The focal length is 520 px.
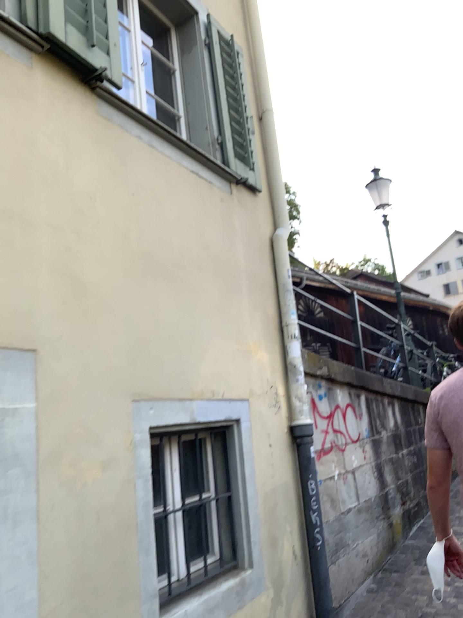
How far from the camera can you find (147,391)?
2.33m

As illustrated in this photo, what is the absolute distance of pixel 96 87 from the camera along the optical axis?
240 centimetres

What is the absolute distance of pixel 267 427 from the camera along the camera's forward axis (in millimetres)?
3197

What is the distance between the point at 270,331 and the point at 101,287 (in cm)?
155

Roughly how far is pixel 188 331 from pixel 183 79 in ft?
5.94

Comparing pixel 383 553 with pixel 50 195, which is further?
pixel 383 553

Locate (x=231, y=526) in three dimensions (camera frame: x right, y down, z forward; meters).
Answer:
(-0.01, 1.22, 2.88)

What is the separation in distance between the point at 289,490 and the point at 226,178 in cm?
203

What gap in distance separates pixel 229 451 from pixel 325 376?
1.58 m

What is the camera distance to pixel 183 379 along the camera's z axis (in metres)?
2.59

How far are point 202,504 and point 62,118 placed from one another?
2.03 metres

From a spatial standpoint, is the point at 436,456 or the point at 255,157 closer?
the point at 436,456

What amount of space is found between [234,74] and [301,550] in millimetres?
3251

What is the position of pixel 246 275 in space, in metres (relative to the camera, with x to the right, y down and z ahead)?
(0.09, -0.21, 3.40)

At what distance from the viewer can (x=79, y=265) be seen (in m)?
2.11

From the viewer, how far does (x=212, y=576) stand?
8.68 feet

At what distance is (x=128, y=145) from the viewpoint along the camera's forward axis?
8.43ft

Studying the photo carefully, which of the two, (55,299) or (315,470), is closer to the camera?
(55,299)

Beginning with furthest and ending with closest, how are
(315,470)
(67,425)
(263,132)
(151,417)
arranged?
(263,132), (315,470), (151,417), (67,425)

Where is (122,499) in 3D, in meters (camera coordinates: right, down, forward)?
(-0.44, 0.77, 2.07)

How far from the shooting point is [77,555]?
1.83 metres

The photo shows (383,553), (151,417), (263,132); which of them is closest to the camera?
(151,417)

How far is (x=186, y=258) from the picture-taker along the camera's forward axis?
282 centimetres
